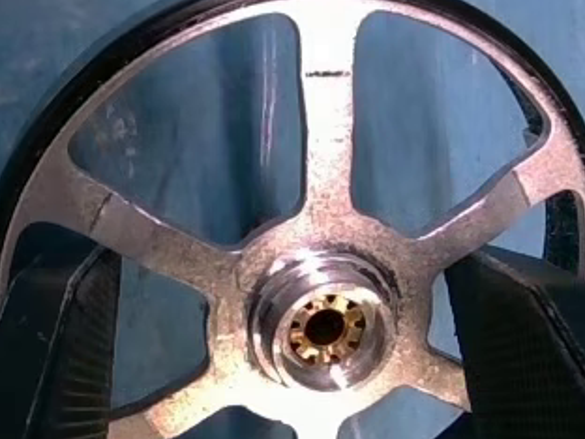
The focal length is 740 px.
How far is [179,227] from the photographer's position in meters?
0.095

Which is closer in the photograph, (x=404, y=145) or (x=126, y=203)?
(x=126, y=203)

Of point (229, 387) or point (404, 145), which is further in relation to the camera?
point (404, 145)

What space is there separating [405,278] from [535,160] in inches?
0.95

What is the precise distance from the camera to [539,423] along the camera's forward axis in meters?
0.079

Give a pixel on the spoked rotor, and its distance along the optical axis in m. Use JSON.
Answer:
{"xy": [295, 272], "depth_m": 0.094}

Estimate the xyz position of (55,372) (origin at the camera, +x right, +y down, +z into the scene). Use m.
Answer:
(-0.022, 0.014, 0.068)

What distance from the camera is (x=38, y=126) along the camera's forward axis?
0.090m

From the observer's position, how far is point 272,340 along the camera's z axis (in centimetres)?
9.5

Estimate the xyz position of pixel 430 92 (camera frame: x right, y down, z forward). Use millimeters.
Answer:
(25, -24, 142)

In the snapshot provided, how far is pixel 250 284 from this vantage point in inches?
3.75

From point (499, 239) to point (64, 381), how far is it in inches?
3.88

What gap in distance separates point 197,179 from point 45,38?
3.2cm

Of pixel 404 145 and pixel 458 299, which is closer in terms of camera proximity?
pixel 458 299

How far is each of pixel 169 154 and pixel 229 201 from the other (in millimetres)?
13

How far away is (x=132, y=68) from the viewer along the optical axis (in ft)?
0.297

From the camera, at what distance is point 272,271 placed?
95 millimetres

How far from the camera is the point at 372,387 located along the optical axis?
102mm
